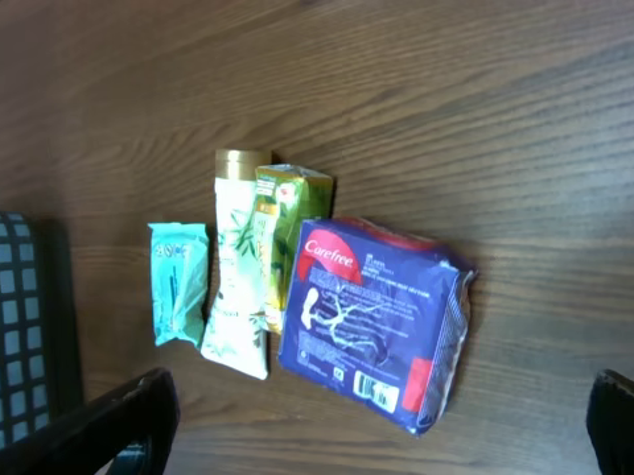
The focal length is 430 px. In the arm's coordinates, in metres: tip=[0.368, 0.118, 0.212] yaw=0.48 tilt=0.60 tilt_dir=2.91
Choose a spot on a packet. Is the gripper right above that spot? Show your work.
Packet: pixel (180, 239)
Spot straight below the gripper: (531, 273)
Error right in the picture ≈ -0.335 m
Error up in the picture ≈ 0.013 m
Picture right, in the arm's axes = (cos(yaw), sin(yaw)) = (cos(0.48), sin(0.48)) = (0.887, 0.462)
Picture up, in the arm's axes = (-sin(yaw), cos(yaw)) = (-0.462, 0.887)
Move = error right * picture right + error up * picture up = -0.335 * (0.887, 0.462) + 0.013 * (-0.462, 0.887) = (-0.303, -0.143) m
New position = tip + move = (0.368, 0.118) + (-0.303, -0.143) = (0.065, -0.025) m
Length of the move = sqrt((-0.303)^2 + (-0.143)^2) = 0.335 m
Lined up (within 0.02 m)? 0.335 >= 0.02, so no
